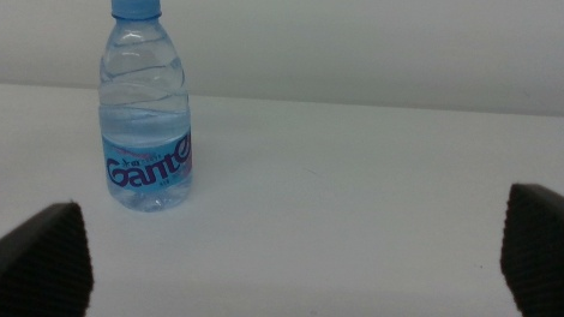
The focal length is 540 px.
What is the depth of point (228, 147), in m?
0.520
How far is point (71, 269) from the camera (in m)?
0.114
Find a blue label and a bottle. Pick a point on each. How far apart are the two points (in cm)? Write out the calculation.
Blue label: at (145, 168), depth ≈ 40.8 cm
Bottle: at (142, 90), depth ≈ 38.9 cm
Gap in the image plane ≈ 5.8 cm
Depth gap = 40.8 - 38.9 = 1.9 cm
Total distance = √(gap in the image plane² + depth gap²) = √(5.8² + 1.9²) = 6.1 cm
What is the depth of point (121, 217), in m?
0.418
